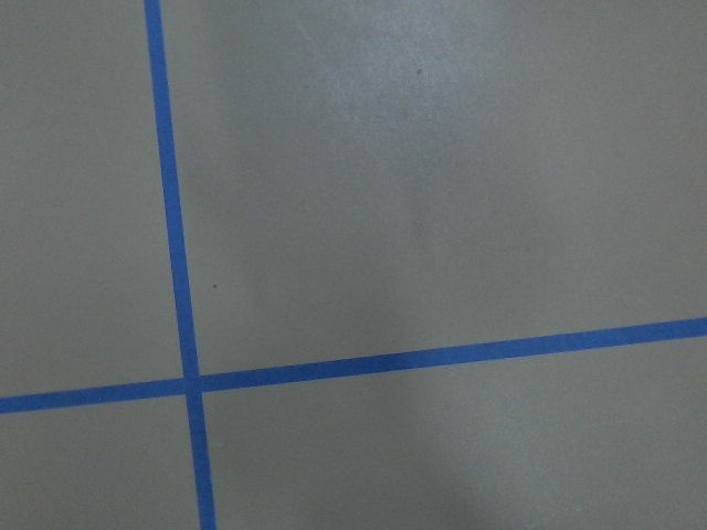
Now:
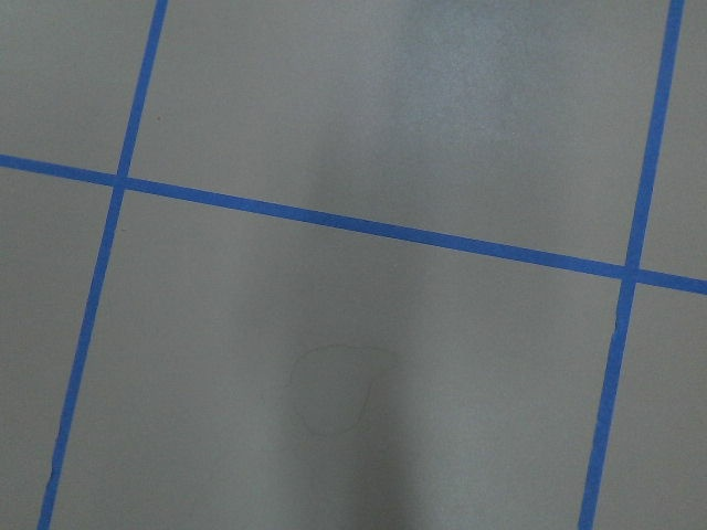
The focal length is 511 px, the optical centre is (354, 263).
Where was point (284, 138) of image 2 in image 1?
[390, 262]
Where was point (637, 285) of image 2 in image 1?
out of view
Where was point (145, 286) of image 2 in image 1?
[273, 510]
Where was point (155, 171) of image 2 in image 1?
[233, 357]
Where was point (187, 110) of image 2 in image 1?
[248, 265]
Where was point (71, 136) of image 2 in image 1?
[105, 345]
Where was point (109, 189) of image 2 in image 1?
[183, 397]
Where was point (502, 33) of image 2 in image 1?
[629, 39]
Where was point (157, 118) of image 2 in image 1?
[212, 287]
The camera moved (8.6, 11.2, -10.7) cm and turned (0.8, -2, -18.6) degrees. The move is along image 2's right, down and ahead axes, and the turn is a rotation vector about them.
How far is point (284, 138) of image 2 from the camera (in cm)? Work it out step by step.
Same point in image 1: (390, 262)
Lens distortion: small
Without the rotation = (390, 262) rotated by (-0.8, 2, 18.6) degrees = (405, 283)
Shift in y = 283 - 138 = 145 px
Pixels from centre = 283 - 263 = 20 px
Depth = (focal length × move down - pixels from centre × move ahead) / shift = (511 × 11.2 - 20 × (-10.7)) / 145 = (5723.2 - (-214)) / 145 = 5937.2 / 145 = 40.9 cm
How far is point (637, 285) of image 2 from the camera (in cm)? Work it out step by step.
Same point in image 1: out of view, so can't triangulate
Depth ≈ 37.2 cm
